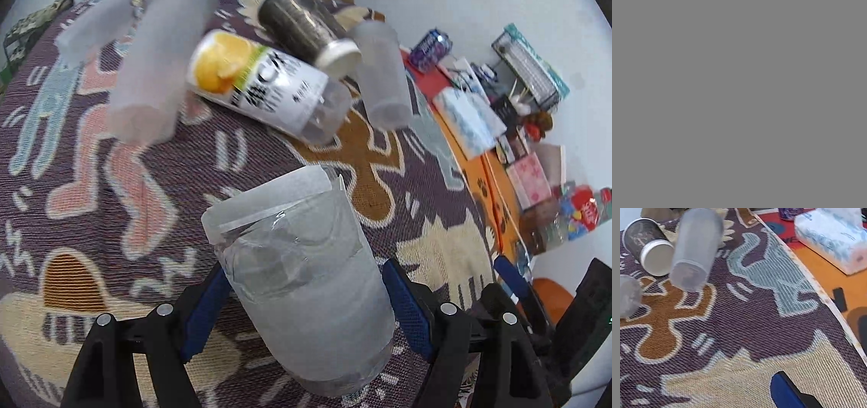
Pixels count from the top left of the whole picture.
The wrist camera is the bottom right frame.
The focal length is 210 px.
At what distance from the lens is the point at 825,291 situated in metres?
0.267

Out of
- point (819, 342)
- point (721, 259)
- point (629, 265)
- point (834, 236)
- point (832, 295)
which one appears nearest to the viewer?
point (819, 342)

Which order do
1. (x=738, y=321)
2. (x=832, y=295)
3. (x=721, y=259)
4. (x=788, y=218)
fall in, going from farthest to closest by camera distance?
(x=788, y=218) > (x=721, y=259) > (x=832, y=295) > (x=738, y=321)

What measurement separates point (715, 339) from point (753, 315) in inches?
2.12

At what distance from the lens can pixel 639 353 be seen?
0.709 ft

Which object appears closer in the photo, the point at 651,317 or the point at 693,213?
the point at 651,317

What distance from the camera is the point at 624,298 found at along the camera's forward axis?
246 millimetres

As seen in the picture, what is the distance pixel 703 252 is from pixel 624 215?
1.642 m

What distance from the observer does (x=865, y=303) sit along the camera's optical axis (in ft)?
0.826

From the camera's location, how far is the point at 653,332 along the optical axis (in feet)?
0.794

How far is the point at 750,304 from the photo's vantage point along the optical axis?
261mm

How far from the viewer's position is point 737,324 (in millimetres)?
239

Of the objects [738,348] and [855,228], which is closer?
[738,348]

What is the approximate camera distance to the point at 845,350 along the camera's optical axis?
0.188 m

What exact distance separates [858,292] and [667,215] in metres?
0.974

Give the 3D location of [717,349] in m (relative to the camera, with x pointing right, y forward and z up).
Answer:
(-0.026, 0.214, -0.043)

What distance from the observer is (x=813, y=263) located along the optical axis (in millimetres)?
327

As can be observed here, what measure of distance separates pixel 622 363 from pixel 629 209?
5.600ft

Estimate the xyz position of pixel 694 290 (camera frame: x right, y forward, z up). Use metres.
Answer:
(-0.069, 0.291, 0.026)

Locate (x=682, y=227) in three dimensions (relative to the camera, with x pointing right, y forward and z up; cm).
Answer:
(-9.9, 33.0, 14.1)

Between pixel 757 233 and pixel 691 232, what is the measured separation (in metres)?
0.162

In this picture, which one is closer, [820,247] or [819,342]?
[819,342]
